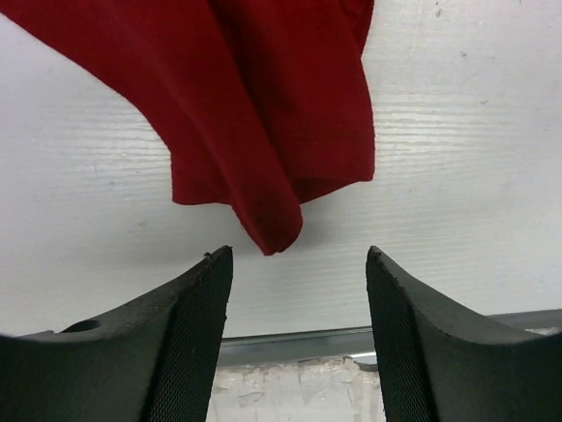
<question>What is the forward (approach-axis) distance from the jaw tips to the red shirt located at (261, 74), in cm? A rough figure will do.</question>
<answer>5 centimetres</answer>
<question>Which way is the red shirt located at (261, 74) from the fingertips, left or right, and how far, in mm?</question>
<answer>left 12 millimetres</answer>
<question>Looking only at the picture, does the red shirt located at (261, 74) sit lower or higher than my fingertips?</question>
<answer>higher</answer>
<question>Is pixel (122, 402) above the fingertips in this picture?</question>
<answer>no</answer>
